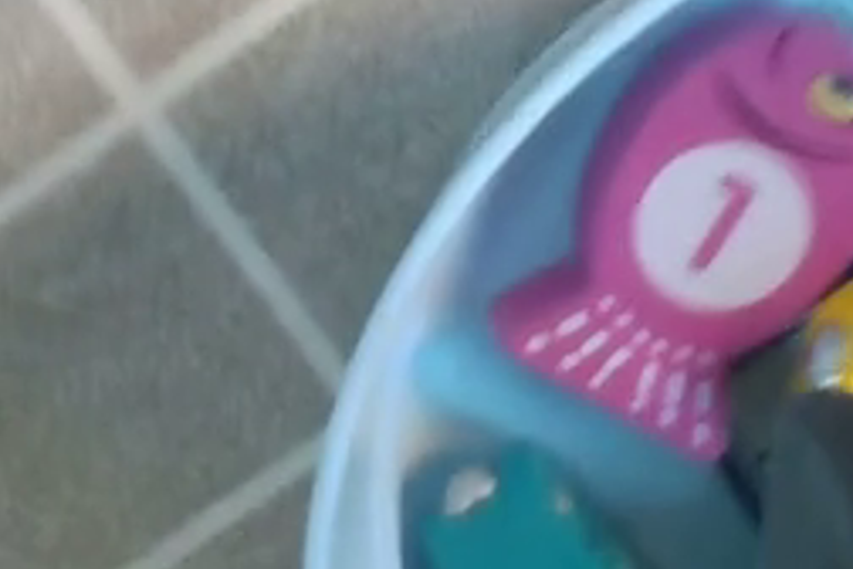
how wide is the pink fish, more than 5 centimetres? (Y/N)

N

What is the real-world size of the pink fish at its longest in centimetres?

4.0

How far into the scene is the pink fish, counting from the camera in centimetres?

18.0

